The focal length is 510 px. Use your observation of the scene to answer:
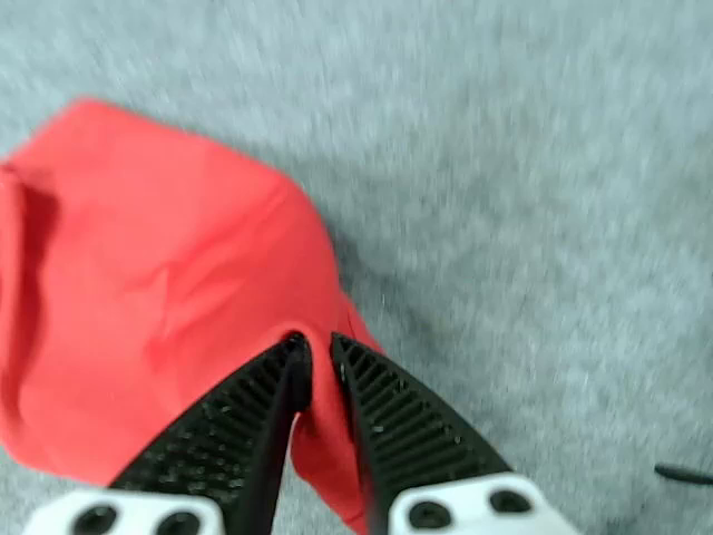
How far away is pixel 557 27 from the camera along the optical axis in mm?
349

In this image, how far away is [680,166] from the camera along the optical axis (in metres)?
0.337

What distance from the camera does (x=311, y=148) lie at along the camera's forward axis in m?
0.329

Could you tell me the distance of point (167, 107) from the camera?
328 millimetres

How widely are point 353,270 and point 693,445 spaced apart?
0.773 feet

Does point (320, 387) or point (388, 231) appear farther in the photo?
point (388, 231)

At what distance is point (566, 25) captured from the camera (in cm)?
34.9

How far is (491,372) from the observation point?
31.3 centimetres

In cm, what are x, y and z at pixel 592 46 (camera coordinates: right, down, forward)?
(17.0, -14.7, 34.8)

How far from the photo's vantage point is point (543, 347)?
316mm

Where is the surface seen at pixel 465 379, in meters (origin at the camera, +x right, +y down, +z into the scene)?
(0.075, 0.073, 0.311)

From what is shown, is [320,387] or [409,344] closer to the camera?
[320,387]

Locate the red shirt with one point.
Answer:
[167,279]

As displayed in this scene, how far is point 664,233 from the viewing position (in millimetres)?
330

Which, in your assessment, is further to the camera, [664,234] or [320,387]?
[664,234]

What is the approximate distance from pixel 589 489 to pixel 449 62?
28.4 centimetres

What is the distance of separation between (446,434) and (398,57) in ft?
0.989

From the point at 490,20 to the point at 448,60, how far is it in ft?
0.138
